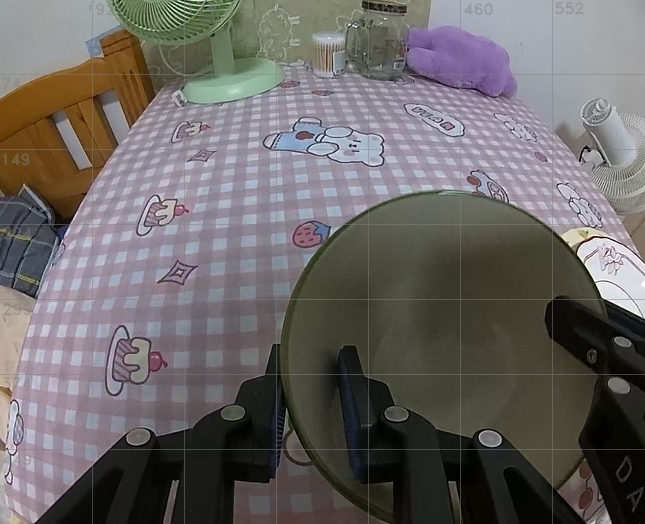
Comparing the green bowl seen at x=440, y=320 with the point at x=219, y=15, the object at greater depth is the point at x=219, y=15.
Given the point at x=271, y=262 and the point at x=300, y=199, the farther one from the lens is the point at x=300, y=199.
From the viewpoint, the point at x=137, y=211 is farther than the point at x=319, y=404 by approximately 167mm.
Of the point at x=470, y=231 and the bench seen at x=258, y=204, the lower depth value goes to the point at x=470, y=231.
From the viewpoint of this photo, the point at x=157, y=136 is 350mm away.
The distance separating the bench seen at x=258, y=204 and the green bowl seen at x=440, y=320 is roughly 187mm.
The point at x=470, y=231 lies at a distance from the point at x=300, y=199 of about 174mm.
